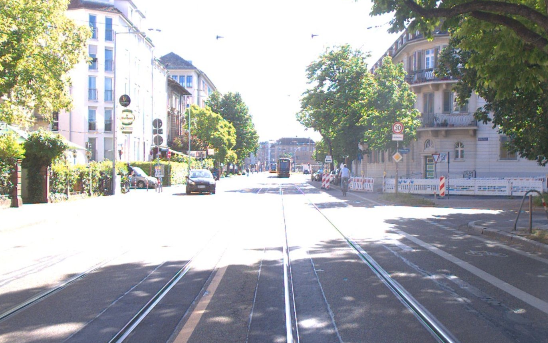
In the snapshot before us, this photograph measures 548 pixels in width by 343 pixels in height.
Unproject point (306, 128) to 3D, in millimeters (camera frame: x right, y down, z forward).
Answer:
(4078, -5087, 79173)

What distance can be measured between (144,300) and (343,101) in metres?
46.6

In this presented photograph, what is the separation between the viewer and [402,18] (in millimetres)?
16616

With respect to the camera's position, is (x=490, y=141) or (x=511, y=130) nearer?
(x=511, y=130)

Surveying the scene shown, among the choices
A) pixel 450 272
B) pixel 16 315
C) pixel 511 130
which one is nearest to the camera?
pixel 16 315

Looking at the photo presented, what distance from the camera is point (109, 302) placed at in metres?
7.48

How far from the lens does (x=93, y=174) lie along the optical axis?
3302 cm

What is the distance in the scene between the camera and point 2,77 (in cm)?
1913

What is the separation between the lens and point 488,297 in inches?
311

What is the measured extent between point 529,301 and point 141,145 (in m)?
66.6

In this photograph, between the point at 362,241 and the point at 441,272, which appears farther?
the point at 362,241

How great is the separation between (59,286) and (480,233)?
38.9 ft

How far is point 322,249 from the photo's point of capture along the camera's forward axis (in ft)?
40.7

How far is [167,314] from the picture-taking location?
7.02m

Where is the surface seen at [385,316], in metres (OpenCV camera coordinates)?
(1.19, 1.47, 6.85)

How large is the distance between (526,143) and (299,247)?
21.4 m

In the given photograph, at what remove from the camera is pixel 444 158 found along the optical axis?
46.0 metres

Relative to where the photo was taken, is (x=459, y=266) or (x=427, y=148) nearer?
(x=459, y=266)

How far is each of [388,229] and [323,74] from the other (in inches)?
1661

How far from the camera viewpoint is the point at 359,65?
53132mm

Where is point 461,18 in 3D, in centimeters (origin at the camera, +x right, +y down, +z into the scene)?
(461, -358, 1566)

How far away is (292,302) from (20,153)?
18.6 meters

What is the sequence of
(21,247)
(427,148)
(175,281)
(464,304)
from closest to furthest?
(464,304) → (175,281) → (21,247) → (427,148)
